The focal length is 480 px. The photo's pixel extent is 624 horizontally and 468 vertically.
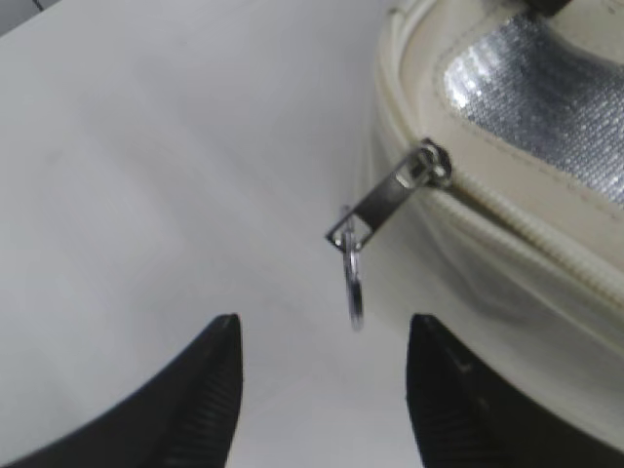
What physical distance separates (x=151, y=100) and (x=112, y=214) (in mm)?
75

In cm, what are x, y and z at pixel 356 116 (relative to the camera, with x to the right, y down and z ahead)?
(2.6, -5.9, 27.8)

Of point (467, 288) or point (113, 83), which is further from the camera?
point (113, 83)

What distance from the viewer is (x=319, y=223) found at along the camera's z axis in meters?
0.25

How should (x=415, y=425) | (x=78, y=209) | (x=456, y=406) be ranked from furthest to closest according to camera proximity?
(x=78, y=209) → (x=415, y=425) → (x=456, y=406)

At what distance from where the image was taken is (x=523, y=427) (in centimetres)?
7.1

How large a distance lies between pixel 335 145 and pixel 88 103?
15.2cm

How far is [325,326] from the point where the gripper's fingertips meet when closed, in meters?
0.11

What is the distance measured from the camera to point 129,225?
257mm

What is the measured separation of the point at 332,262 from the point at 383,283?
2.7 cm

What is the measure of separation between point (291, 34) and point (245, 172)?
3.96 inches

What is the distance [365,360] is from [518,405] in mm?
151

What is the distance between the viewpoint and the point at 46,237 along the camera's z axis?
0.26 m

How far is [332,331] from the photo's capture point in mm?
229

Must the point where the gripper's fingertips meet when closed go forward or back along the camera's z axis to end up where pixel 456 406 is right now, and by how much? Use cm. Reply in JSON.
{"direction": "back", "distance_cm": 3.8}

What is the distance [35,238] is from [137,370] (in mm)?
94

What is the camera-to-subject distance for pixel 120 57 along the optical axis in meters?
0.30

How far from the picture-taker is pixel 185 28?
310 millimetres

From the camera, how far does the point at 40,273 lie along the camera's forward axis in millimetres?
249

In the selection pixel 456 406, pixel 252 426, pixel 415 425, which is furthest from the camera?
pixel 252 426

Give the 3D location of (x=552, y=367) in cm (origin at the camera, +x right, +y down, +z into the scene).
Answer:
(10.7, 6.6, 21.6)

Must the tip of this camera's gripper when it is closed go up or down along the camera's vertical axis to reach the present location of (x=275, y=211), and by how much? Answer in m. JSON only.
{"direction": "up", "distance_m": 0.039}

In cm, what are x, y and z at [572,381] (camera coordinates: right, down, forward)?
(11.5, 7.2, 21.3)

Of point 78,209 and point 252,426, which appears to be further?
point 78,209

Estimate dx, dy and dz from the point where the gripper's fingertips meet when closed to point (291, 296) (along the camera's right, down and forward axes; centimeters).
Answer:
(-1.3, 0.4, 11.7)

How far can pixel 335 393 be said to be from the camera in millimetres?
218

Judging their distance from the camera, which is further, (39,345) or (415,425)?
(39,345)
